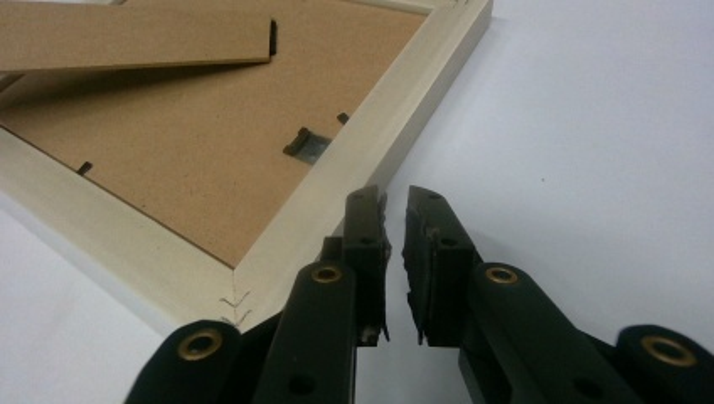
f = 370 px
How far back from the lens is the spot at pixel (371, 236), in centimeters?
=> 7.8 cm
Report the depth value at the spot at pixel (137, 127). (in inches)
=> 6.8 in
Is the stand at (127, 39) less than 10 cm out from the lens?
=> no
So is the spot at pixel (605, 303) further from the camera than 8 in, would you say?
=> no
